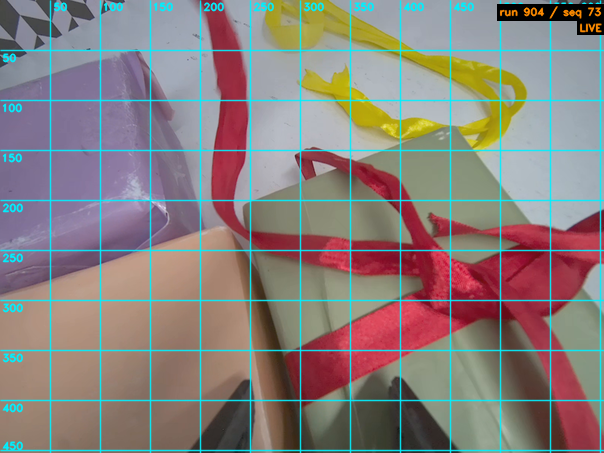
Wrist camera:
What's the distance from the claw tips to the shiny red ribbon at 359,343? 25 millimeters.
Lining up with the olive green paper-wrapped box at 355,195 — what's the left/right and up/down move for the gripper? Right by 28 millimeters, up by 46 millimeters.
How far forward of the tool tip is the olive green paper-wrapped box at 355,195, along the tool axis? 64 millimeters.
